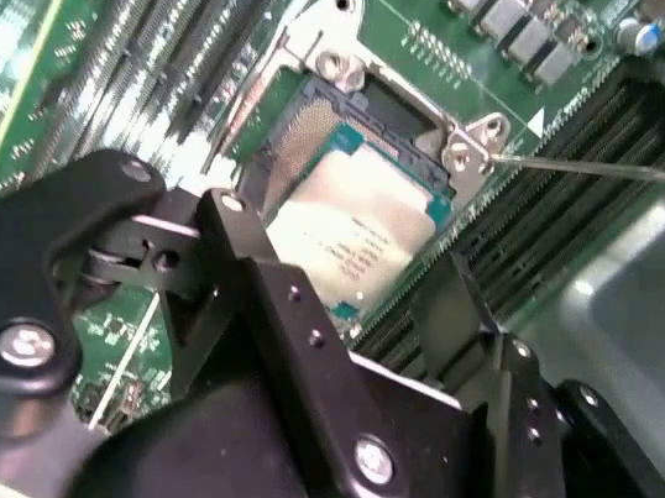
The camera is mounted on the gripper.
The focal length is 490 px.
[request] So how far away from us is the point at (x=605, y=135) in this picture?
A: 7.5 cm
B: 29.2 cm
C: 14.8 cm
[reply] C
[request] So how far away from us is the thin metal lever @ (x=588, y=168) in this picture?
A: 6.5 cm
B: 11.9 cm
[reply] B
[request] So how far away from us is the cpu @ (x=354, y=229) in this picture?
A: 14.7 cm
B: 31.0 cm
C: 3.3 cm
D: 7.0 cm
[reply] A
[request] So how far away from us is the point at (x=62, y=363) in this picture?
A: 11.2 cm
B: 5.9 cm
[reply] B
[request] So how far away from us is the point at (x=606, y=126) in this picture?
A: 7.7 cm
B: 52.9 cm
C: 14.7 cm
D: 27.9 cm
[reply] C
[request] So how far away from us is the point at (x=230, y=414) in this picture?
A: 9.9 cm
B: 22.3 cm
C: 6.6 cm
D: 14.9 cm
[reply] C
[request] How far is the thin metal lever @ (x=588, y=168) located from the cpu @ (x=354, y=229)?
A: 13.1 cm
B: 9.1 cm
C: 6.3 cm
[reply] C
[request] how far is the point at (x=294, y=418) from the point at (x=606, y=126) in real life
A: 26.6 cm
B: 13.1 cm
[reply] B
